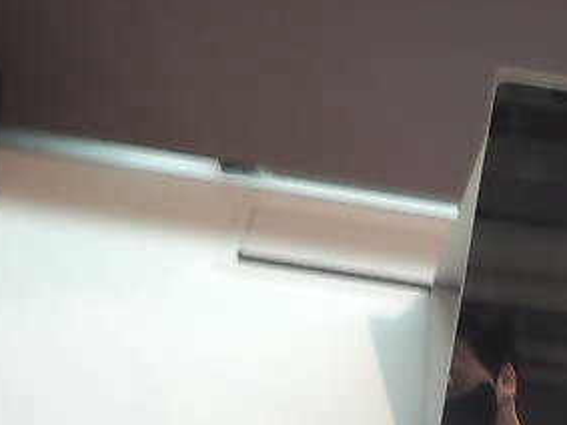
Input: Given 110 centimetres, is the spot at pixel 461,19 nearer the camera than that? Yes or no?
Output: yes
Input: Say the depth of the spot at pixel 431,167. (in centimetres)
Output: 75.7 centimetres or so.
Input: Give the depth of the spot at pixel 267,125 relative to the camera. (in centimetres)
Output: Around 76.1 centimetres.
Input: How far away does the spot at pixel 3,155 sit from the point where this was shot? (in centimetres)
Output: About 78.3 centimetres from the camera.
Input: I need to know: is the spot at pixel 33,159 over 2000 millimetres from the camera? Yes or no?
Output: no
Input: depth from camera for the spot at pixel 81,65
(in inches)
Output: Around 29.9 inches.
